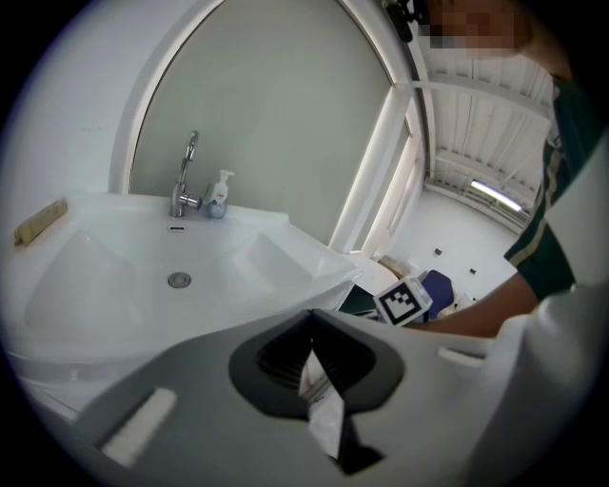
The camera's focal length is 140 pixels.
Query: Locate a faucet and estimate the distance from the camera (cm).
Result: column 177, row 202, 34.3 centimetres
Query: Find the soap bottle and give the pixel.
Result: column 222, row 193
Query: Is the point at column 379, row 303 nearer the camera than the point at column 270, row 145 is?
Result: Yes.
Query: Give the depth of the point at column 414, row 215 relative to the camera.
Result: About 338.9 centimetres.
